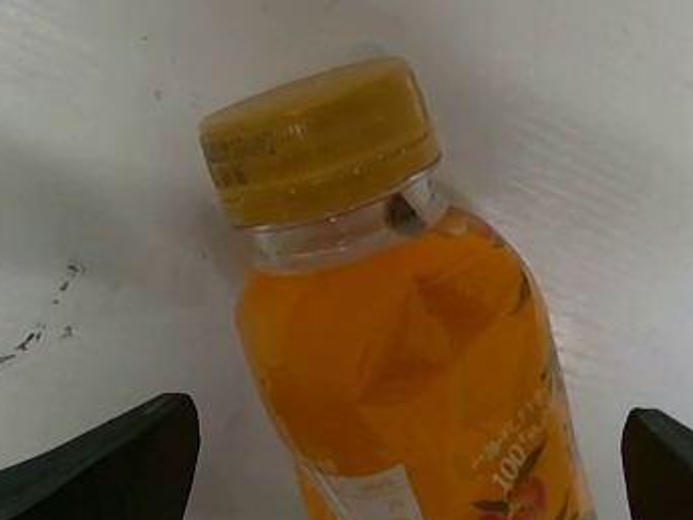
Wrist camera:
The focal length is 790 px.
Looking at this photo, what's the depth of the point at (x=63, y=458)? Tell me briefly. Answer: 111mm, roughly.
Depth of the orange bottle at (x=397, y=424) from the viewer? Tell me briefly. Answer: About 130mm from the camera.
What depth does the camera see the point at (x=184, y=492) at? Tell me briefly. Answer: 148mm.
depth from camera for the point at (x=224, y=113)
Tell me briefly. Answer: Approximately 144mm.
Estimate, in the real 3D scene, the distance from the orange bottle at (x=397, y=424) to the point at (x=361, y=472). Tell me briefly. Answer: I get 11mm.
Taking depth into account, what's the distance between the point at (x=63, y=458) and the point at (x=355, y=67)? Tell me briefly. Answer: Around 83mm, point to point.
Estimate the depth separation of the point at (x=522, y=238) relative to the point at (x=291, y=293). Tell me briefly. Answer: The point at (x=522, y=238) is farther by 45mm.
